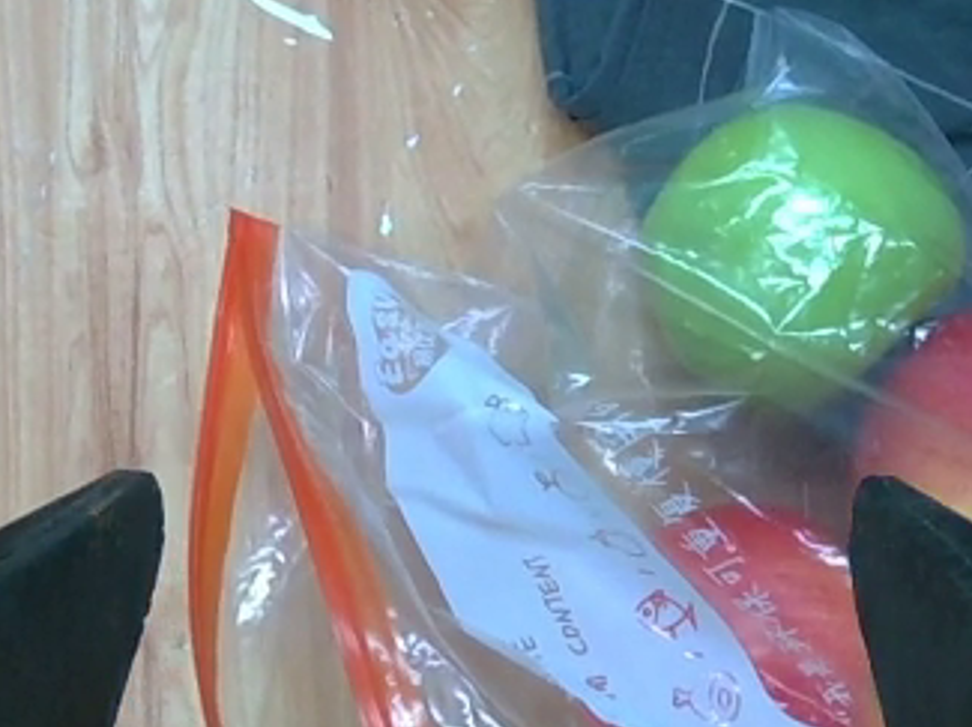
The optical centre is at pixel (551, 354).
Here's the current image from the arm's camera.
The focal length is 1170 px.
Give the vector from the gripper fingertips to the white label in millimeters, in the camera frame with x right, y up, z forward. (6, -26, 92)
